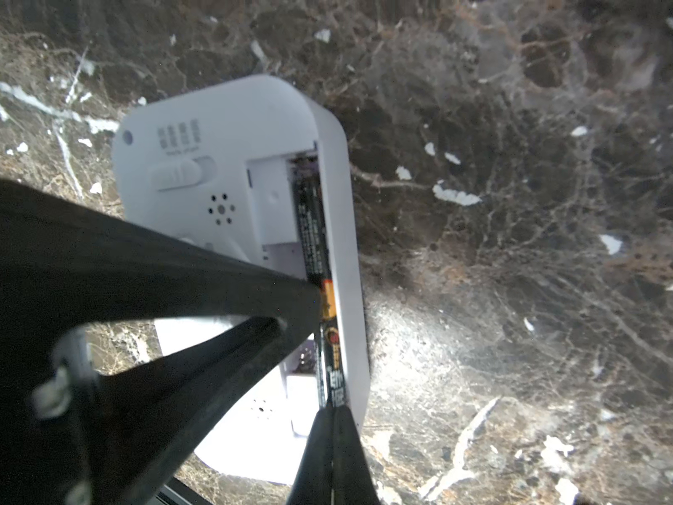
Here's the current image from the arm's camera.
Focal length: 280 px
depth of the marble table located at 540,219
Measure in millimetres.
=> Approximately 112 millimetres.
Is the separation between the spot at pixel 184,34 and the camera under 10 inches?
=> Yes
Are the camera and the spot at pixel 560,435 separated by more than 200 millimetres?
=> No
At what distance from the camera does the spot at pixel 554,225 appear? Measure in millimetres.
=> It's about 111 millimetres away.
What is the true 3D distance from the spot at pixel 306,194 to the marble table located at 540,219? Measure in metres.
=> Roughly 0.092 metres in a straight line.
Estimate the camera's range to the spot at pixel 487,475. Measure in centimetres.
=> That's 14.2 centimetres.
